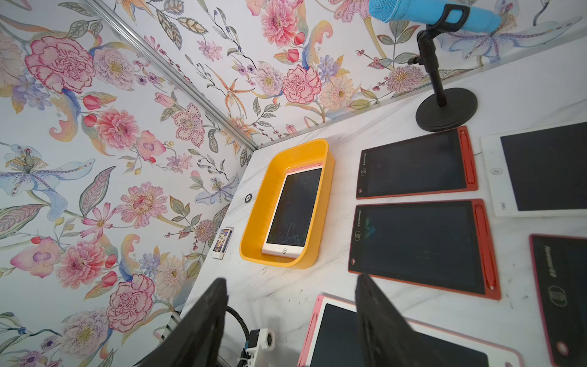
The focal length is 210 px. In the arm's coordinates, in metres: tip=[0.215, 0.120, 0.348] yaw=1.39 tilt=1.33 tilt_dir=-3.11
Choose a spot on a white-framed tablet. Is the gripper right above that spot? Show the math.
White-framed tablet: at (522, 181)
Spot straight below the gripper: (444, 365)
Error right in the image: about 0.204 m
Error up in the image: about 0.196 m
Image right, in the arm's axes = (cos(yaw), sin(yaw)) = (cos(1.39), sin(1.39)) = (0.180, 0.984)
Image up, in the arm's axes = (-sin(yaw), cos(yaw)) = (-0.984, 0.180)
Move = error right * image right + error up * image up = 0.204 * (0.180, 0.984) + 0.196 * (-0.984, 0.180) = (-0.156, 0.236) m
Target = tip + move = (0.215, 0.120) + (-0.156, 0.236) = (0.059, 0.356) m
Distance to move = sqrt((-0.156)^2 + 0.236^2) = 0.283 m
Lined up (within 0.02 m)? 0.283 >= 0.02, so no
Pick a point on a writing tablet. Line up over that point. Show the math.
Writing tablet: at (333, 340)
Spot straight below the gripper: (444, 365)
Error right in the image: about -0.161 m
Error up in the image: about 0.038 m
Image right, in the arm's axes = (cos(yaw), sin(yaw)) = (cos(1.39), sin(1.39)) = (0.180, 0.984)
Image up, in the arm's axes = (-sin(yaw), cos(yaw)) = (-0.984, 0.180)
Move = error right * image right + error up * image up = -0.161 * (0.180, 0.984) + 0.038 * (-0.984, 0.180) = (-0.066, -0.152) m
Target = tip + move = (0.215, 0.120) + (-0.066, -0.152) = (0.149, -0.032) m
Distance to move = sqrt((-0.066)^2 + (-0.152)^2) = 0.166 m
Lined up already (within 0.02 m)? 0.166 >= 0.02, so no
